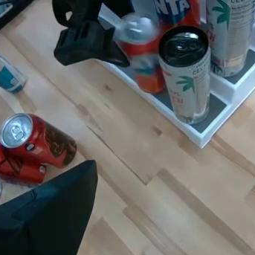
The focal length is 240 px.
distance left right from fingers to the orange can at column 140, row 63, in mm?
Left: 41 mm
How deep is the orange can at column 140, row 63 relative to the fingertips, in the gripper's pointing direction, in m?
0.256 m
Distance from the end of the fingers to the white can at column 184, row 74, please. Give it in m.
0.170 m
